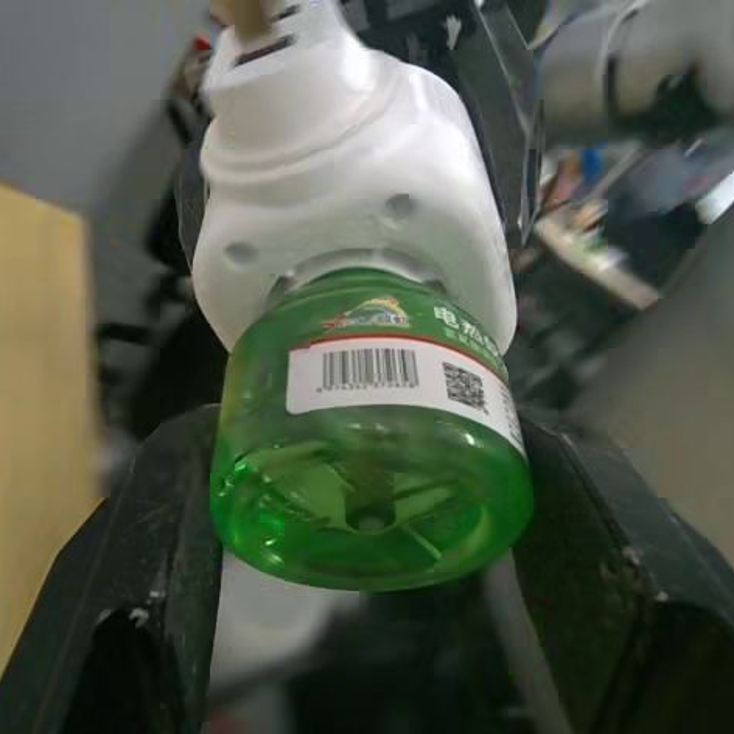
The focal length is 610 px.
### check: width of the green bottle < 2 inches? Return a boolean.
True

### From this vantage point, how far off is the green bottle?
2.7 inches.

